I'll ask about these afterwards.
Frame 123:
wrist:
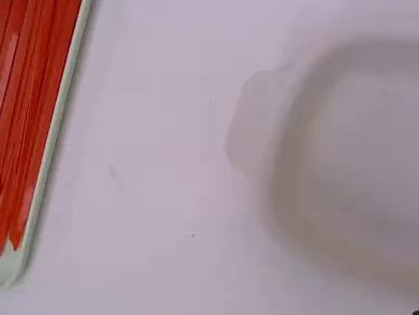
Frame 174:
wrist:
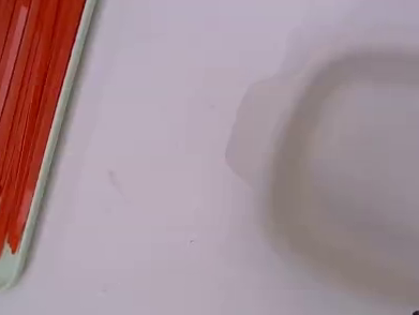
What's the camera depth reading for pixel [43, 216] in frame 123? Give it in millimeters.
323
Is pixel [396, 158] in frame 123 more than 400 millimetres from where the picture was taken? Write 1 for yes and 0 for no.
0
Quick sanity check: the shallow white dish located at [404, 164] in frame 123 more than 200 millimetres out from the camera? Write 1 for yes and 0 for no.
1
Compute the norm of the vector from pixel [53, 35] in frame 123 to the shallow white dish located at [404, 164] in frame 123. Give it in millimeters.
259
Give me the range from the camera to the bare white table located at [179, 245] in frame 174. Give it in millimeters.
295
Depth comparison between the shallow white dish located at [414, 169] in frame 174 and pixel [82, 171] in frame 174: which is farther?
pixel [82, 171] in frame 174
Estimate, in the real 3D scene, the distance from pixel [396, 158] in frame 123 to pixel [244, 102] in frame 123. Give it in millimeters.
103
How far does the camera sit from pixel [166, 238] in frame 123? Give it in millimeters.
298
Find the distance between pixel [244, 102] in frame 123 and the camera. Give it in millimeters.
286
